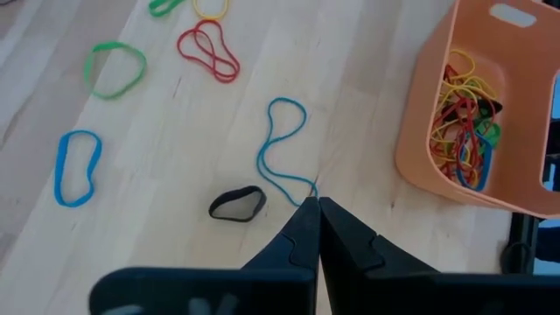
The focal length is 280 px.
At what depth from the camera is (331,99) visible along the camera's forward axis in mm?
309

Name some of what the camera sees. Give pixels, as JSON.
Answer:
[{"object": "twisted light-blue band", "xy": [270, 143]}, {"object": "blue band", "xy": [76, 166]}, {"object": "green band", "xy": [115, 69]}, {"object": "black band", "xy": [236, 204]}, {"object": "red band", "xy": [208, 51]}]

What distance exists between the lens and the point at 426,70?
0.280 metres

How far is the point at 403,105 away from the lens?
12.63 inches

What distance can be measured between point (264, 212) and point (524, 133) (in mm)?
286

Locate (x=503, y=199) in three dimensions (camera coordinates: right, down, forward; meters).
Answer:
(0.229, 0.040, 0.290)

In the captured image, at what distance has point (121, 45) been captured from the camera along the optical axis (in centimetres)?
28.6

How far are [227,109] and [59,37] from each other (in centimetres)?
17.9

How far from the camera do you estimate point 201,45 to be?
0.298 m

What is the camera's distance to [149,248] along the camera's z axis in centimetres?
25.7

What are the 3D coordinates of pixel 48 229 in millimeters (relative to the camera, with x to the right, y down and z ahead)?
(-207, 61, 248)

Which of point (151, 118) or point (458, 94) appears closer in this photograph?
point (151, 118)

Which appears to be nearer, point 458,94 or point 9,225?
point 9,225

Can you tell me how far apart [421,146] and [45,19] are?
378 mm

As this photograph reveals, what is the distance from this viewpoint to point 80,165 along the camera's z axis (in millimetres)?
261

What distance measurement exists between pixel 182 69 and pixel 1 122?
16.9 cm

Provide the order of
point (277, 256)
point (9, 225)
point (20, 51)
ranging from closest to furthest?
1. point (277, 256)
2. point (9, 225)
3. point (20, 51)

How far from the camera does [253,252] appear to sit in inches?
10.60
